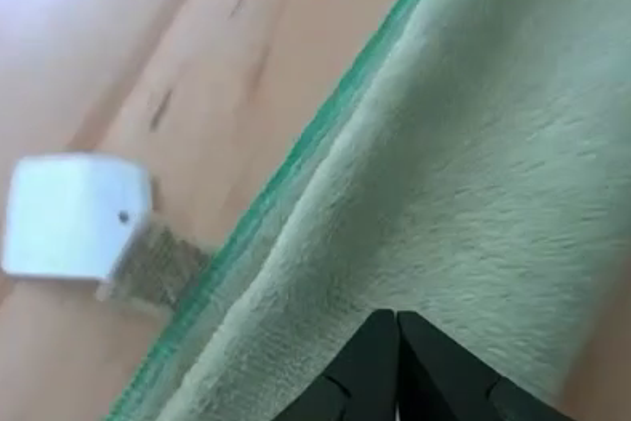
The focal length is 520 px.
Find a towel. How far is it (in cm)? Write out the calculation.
Position in the image: (454, 204)
Opposite edges: (318, 111), (601, 299)
Span in pixels = sqrt((601 - 318)^2 + (299 - 111)^2) = 340 px
Real span: about 9.2 cm
Depth = focal length * real span / span in pixels = 520 * 9.2 / 340 = 14.1 cm
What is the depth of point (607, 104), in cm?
13.7
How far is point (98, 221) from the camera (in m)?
0.146
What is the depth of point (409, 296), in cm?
13.2
